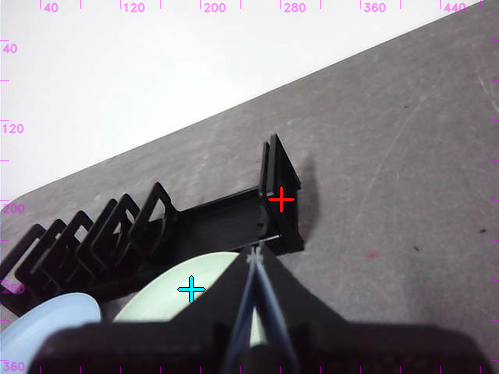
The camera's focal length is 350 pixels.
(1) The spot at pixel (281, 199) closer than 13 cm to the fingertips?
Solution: No.
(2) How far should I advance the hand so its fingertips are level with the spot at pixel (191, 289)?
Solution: 17.0 cm.
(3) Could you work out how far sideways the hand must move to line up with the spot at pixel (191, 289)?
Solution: 6.3 cm to the left.
